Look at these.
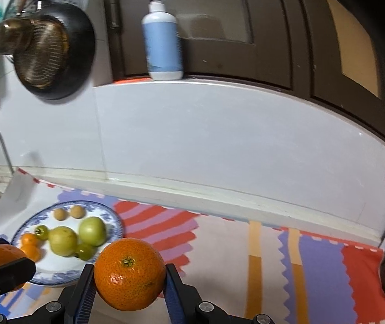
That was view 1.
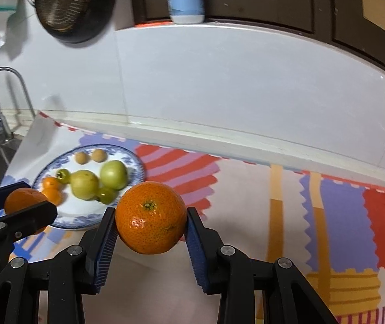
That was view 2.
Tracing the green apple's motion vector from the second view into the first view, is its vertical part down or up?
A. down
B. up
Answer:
A
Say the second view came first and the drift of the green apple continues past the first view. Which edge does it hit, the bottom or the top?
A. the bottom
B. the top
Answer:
A
